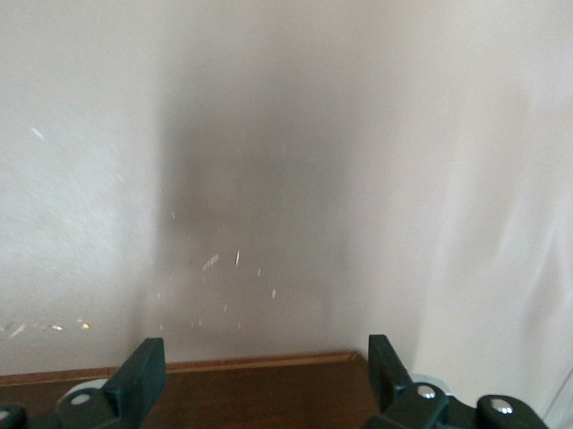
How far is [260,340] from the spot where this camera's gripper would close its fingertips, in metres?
0.162

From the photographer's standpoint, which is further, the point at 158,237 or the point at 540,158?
the point at 540,158

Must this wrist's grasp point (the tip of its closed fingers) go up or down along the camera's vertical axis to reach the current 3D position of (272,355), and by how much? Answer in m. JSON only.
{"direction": "down", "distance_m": 0.066}

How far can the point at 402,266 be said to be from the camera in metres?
0.357

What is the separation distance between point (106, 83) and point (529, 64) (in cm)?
41.1

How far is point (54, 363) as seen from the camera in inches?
10.19

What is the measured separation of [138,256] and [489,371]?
17.18 inches

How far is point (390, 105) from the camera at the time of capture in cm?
32.0

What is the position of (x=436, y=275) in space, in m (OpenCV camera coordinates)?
(0.160, 0.062, 0.376)

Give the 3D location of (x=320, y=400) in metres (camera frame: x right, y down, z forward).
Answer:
(0.025, 0.144, 0.271)

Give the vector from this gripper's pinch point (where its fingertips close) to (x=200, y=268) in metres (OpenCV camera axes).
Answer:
(-0.063, -0.021, 0.122)

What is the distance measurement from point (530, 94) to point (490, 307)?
24.8cm

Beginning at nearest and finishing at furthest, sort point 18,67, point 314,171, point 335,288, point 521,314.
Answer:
point 18,67
point 314,171
point 335,288
point 521,314

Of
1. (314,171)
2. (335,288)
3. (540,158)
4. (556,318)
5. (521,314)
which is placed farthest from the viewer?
(556,318)

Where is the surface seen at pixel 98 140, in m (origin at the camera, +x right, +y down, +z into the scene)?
(-0.135, -0.055, 0.244)

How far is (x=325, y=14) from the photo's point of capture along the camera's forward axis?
0.284 meters

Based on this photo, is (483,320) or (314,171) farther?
(483,320)

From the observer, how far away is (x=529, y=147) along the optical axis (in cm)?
39.0

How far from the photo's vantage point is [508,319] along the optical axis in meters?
0.429

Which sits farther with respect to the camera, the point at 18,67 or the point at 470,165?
the point at 470,165

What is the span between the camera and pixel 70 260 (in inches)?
9.88

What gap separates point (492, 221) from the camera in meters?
0.390

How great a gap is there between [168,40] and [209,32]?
0.031 metres

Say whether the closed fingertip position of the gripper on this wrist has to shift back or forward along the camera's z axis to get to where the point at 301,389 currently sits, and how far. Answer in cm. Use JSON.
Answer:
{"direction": "forward", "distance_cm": 11.8}

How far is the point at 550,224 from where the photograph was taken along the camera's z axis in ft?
1.393

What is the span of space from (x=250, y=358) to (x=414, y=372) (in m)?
0.197

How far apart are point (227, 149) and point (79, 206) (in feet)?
0.379
